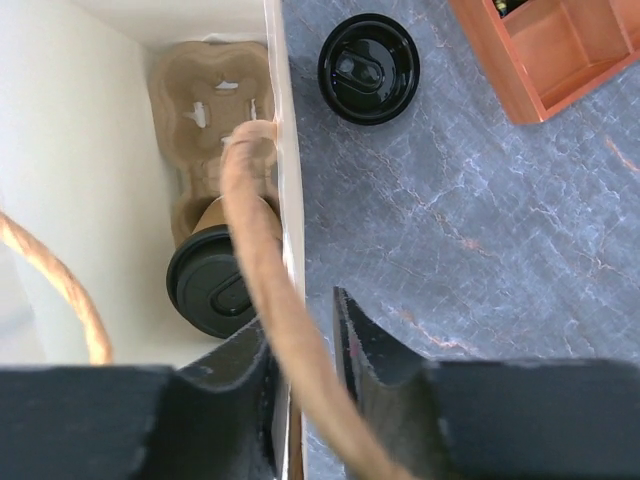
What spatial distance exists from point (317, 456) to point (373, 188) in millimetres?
313

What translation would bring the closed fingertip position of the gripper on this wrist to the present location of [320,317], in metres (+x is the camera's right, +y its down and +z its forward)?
(0.004, 0.059, 0.259)

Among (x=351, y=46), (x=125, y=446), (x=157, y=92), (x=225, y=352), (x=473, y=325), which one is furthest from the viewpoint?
(x=473, y=325)

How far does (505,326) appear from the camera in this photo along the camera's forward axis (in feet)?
1.400

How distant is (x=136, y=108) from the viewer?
286mm

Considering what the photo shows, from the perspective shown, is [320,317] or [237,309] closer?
[237,309]

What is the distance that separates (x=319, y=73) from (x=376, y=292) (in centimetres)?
21.8

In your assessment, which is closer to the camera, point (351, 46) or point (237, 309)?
point (237, 309)

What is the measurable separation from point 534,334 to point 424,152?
0.790ft

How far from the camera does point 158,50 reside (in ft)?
1.003

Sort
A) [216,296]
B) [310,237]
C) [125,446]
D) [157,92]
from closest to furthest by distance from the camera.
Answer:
[125,446] < [216,296] < [157,92] < [310,237]

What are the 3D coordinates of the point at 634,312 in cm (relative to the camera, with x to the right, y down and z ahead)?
(35.5, 8.0, 43.4)

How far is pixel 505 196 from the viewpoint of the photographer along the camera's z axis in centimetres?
39.2

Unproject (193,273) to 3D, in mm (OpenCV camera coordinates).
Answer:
(-78, 20, 246)

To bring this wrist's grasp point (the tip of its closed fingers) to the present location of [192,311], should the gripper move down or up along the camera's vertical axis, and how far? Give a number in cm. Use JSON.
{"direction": "down", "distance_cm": 2.5}

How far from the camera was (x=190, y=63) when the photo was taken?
312mm

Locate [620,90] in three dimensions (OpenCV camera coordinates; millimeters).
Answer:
(293, -146, 374)

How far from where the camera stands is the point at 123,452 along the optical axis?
0.035 meters

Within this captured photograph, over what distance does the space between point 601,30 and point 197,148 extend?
361mm

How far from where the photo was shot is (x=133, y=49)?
0.280 m

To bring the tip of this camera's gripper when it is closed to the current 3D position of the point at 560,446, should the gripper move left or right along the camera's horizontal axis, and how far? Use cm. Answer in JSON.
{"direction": "right", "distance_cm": 2.1}

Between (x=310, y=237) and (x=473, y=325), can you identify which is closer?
(x=310, y=237)

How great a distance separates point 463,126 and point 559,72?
10.1 cm

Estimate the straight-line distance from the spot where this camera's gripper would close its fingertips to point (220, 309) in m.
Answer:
0.127

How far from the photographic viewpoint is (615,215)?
0.405 meters

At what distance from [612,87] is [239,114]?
0.358 metres

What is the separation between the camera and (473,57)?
0.358 metres
